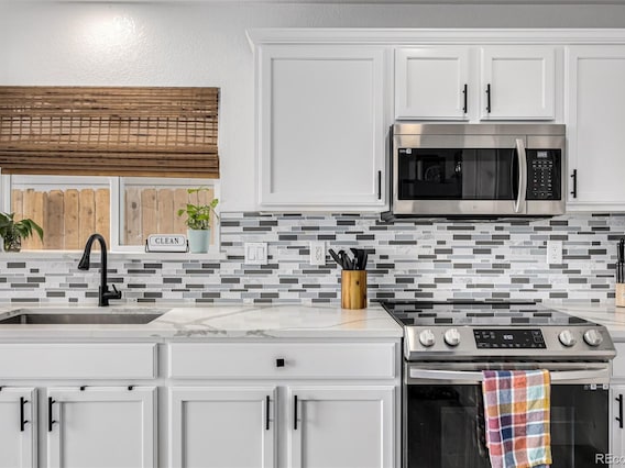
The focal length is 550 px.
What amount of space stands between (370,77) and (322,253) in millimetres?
863

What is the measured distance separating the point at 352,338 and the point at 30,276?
1.69m

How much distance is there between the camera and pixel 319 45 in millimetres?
2353

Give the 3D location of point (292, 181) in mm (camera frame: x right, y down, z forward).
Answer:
(-88, -226, 2362)

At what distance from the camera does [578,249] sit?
2.72m

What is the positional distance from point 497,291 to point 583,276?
0.43 m

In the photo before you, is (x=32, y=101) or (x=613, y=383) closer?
(x=613, y=383)

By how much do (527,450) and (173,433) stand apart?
4.21 ft

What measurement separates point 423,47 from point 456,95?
248 millimetres

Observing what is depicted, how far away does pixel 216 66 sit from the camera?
8.91 feet

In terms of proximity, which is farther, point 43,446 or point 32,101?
point 32,101

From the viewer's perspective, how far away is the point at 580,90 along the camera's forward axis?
236cm

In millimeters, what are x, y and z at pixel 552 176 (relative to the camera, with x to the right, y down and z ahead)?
(1011, -243, 2297)

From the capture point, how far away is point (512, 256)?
2.72 metres

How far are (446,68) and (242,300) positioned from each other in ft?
4.72

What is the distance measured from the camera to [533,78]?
2.35 meters

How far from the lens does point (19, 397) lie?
201 cm

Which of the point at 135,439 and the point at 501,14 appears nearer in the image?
the point at 135,439

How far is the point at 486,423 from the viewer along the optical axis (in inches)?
76.3

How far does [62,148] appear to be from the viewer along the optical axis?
267 cm

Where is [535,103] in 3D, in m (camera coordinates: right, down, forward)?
(0.96, -0.56, 2.35)
